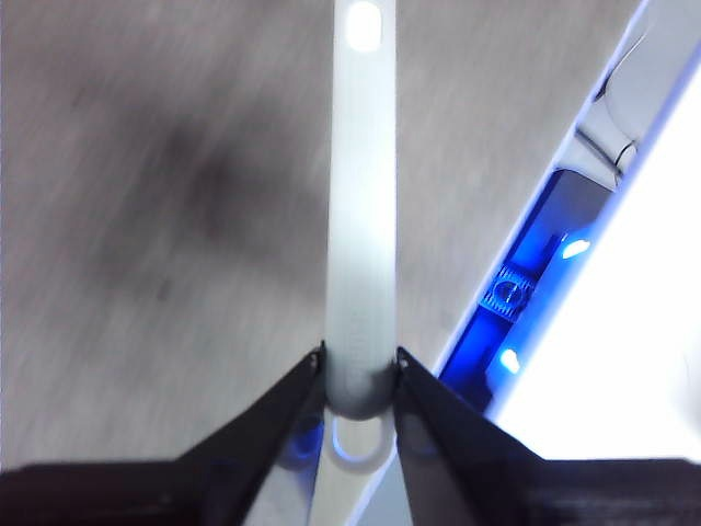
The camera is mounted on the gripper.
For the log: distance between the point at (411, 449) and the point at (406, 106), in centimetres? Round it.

21 centimetres

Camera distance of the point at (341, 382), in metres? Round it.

0.12 metres

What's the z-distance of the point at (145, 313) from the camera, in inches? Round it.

11 inches

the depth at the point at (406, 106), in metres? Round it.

0.28 metres

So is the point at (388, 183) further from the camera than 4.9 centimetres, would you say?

yes

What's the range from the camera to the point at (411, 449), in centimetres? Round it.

11 centimetres

